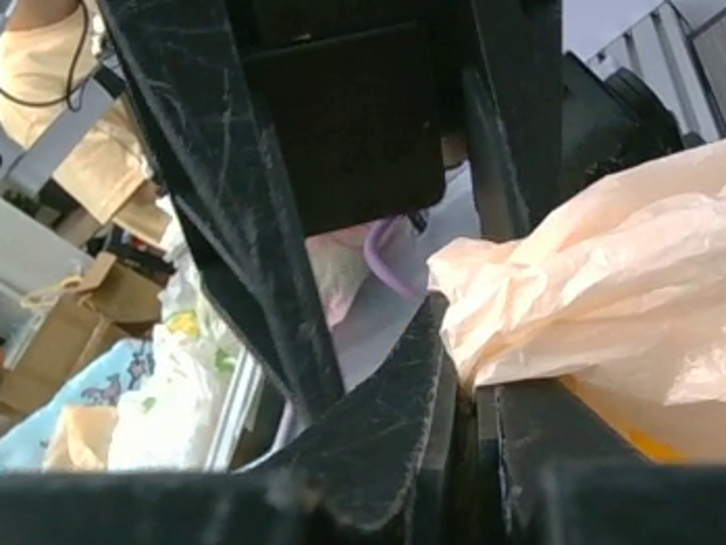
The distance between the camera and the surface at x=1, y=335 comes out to 4.280 meters.
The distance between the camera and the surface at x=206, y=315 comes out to 1.193 meters.
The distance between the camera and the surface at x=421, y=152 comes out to 0.204 meters.
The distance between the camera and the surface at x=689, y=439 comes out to 0.102 meters.
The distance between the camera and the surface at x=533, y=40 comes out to 0.160 meters.
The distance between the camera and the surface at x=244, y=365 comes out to 0.995 meters.
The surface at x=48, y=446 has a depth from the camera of 1.449 meters.
